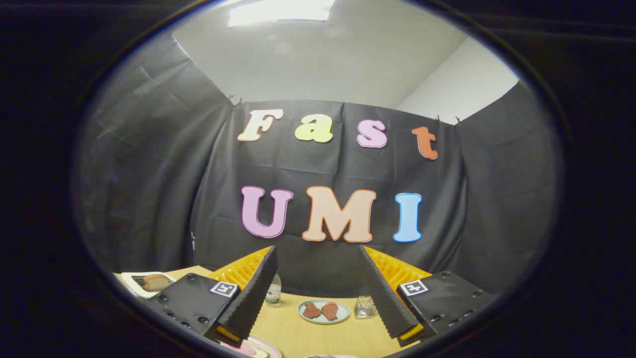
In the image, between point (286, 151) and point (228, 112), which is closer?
point (286, 151)

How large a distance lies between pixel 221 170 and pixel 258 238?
0.554 metres

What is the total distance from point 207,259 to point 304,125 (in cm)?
115.1

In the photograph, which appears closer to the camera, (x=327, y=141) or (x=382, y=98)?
(x=327, y=141)

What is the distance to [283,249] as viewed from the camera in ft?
2.467

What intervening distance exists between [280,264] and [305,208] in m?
0.365

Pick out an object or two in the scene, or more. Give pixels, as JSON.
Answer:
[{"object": "bright light panel", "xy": [280, 11]}, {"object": "small green trace", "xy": [332, 355]}]

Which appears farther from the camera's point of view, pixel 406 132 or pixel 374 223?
pixel 406 132

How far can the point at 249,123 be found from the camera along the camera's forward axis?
1034 mm

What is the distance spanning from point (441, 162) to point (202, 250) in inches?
64.94

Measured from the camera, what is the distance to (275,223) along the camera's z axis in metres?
0.794

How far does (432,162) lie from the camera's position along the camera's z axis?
0.875 metres

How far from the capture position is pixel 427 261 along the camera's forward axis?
68.8 cm

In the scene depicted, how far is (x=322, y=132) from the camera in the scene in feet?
3.157

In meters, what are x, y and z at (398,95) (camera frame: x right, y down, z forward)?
(1.187, -1.598, 1.961)

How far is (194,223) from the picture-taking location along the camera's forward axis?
756 millimetres

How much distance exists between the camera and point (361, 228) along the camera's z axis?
765 millimetres

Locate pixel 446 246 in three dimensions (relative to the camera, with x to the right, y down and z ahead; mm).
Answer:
(748, 420, 697)
